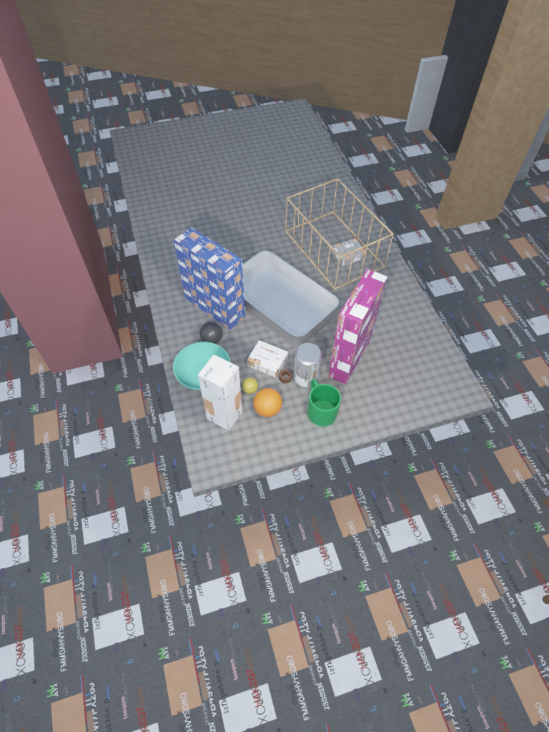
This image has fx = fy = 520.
Q1. Say how far the tray @ x=286, y=299 is from the box @ x=267, y=359. I need it in m.
A1. 0.24 metres

Q2. Is the breadth of the box @ x=267, y=359 smaller than 0.23 metres? Reply YES or NO.
A2. YES

Q3. Work out how far the box @ x=267, y=359 is from the camera's viewpoint. I need it in m.
A3. 1.39 metres

